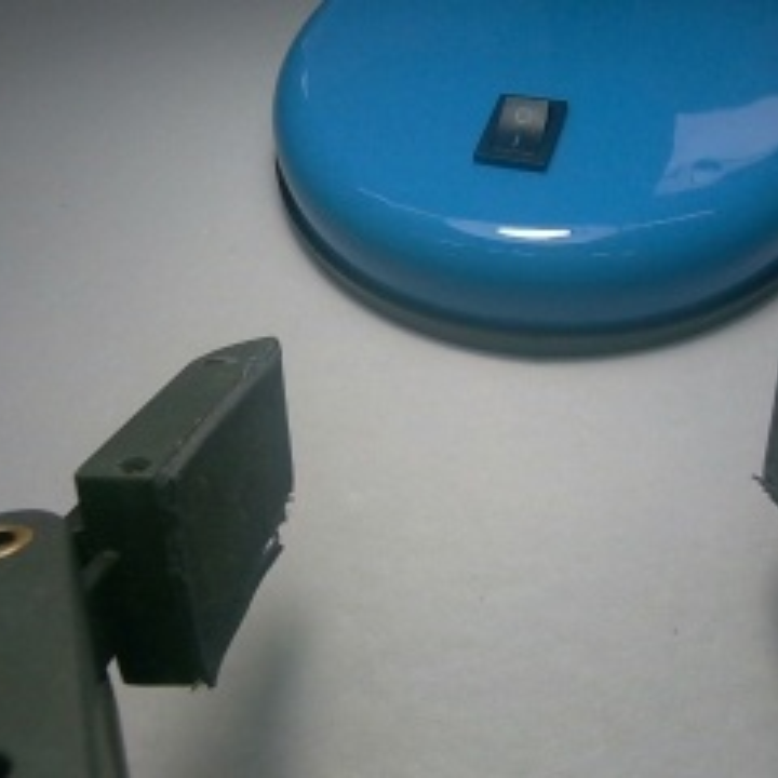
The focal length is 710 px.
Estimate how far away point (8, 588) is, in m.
0.06
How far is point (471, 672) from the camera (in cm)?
11.5
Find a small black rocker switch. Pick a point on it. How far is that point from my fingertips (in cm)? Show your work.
Where the fingertips would meet: pixel (534, 429), depth ≈ 11.2 cm
Small black rocker switch: pixel (520, 131), depth ≈ 14.5 cm
Ahead = object depth − fingertip depth = 14.5 − 11.2 = 3.3 cm
Right of the fingertips ≈ 0.0 cm
Down from the fingertips ≈ -5.9 cm
Total distance = √(ahead² + right² + down²) = √(3.3² + 0.0² + (-5.9)²) = 6.8 cm
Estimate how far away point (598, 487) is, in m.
0.13
